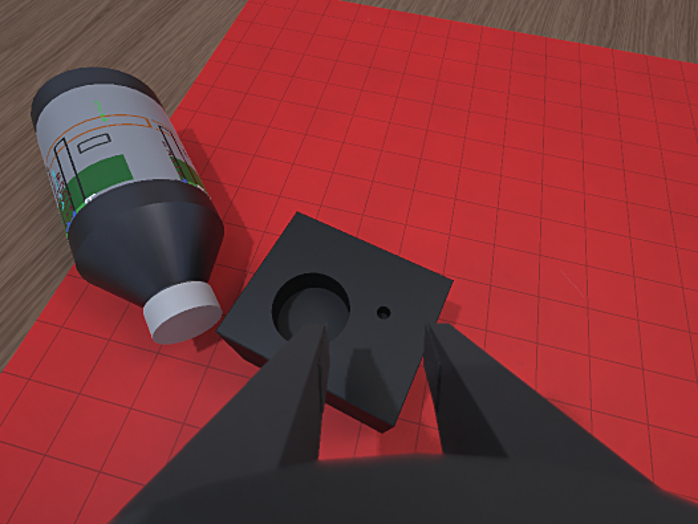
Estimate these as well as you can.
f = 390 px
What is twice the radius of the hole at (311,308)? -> 3.2 centimetres
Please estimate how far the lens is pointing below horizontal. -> 64°
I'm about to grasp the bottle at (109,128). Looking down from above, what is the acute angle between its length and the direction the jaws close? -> 59°
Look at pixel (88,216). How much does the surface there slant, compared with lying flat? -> 25°
